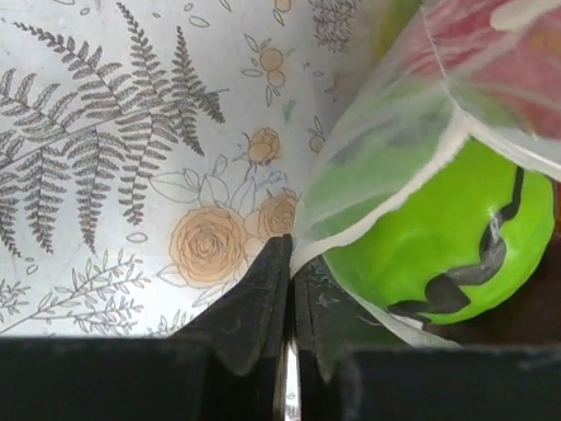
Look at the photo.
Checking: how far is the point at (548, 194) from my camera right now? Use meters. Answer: 0.159 metres.
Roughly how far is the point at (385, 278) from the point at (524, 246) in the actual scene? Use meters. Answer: 0.041 metres.
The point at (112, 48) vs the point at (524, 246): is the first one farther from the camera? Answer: Yes.
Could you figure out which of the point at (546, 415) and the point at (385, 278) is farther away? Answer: The point at (385, 278).
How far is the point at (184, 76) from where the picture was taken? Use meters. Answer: 0.256 metres.
